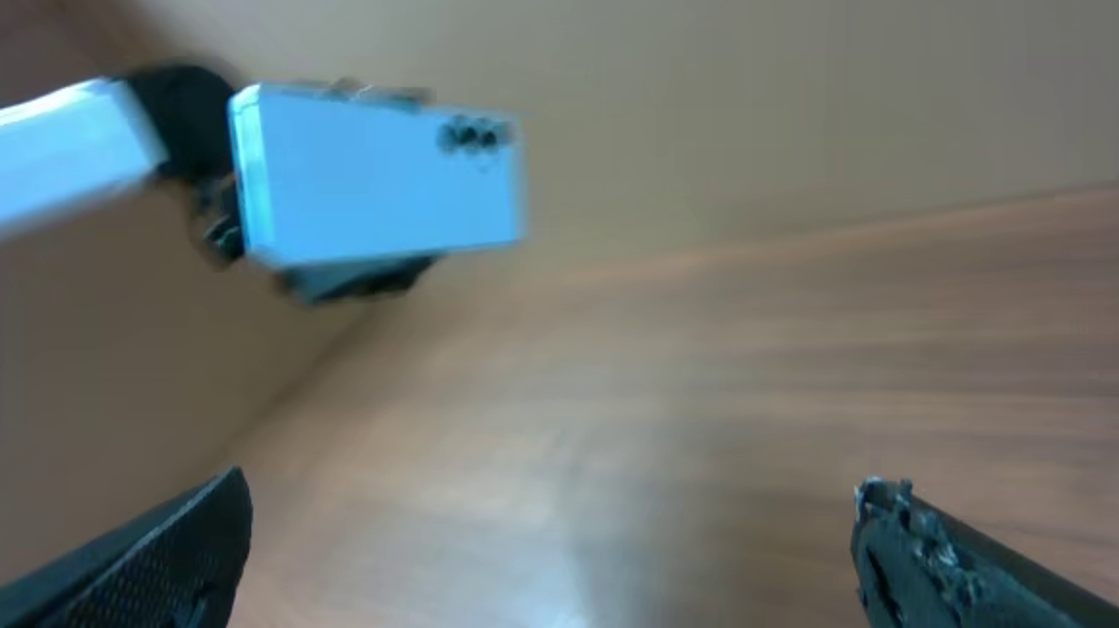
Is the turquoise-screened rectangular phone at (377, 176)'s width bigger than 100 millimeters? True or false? false
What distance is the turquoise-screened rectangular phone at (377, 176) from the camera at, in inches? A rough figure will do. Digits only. 10
